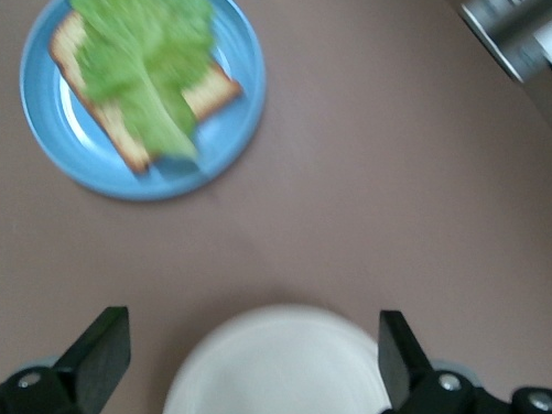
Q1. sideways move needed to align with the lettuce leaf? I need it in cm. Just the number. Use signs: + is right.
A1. -9.3

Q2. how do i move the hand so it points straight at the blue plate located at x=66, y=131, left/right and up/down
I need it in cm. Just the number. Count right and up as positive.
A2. [-16.1, +6.5]

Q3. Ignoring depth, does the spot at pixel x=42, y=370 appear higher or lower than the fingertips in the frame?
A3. lower

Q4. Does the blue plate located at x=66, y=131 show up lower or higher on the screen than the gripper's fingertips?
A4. higher

